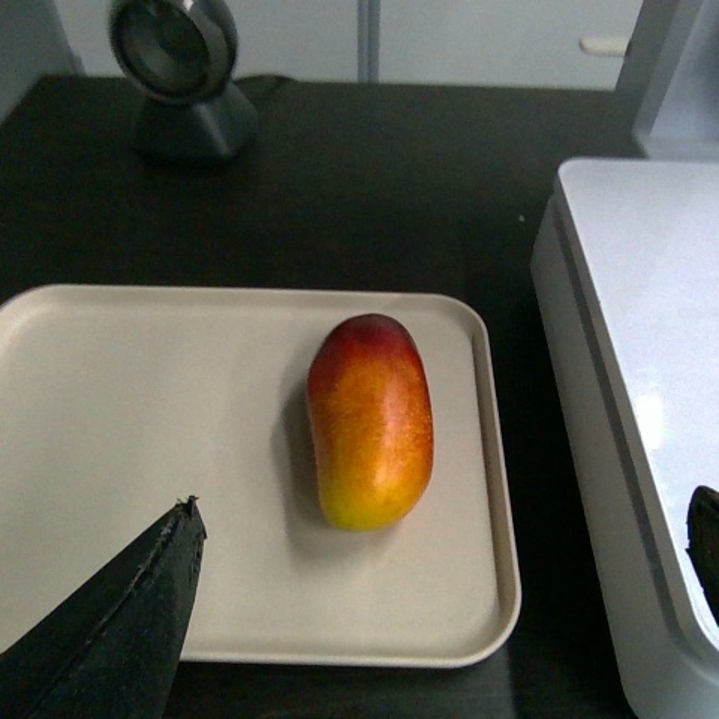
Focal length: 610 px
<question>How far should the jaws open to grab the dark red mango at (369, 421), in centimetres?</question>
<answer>5.6 centimetres</answer>
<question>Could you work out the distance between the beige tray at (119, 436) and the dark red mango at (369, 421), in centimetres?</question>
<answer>14.7 centimetres</answer>
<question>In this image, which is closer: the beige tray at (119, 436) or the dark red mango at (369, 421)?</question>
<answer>the dark red mango</answer>
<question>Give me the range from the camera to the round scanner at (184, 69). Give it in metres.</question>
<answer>0.450 metres</answer>
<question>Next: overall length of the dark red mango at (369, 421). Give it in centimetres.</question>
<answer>10.7 centimetres</answer>
